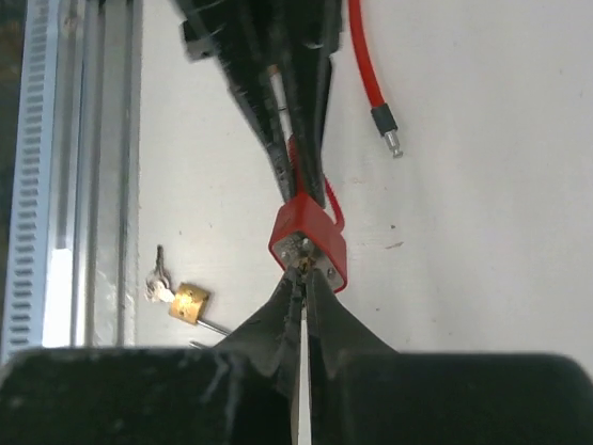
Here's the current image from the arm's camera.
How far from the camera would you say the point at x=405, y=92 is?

Approximately 38.3 cm.

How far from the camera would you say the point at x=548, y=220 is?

Approximately 34.9 cm.

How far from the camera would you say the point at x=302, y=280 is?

Approximately 13.1 cm.

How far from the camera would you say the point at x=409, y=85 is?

Approximately 38.4 cm.

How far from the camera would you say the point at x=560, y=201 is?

Approximately 35.1 cm.

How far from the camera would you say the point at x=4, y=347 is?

Approximately 38.1 cm.

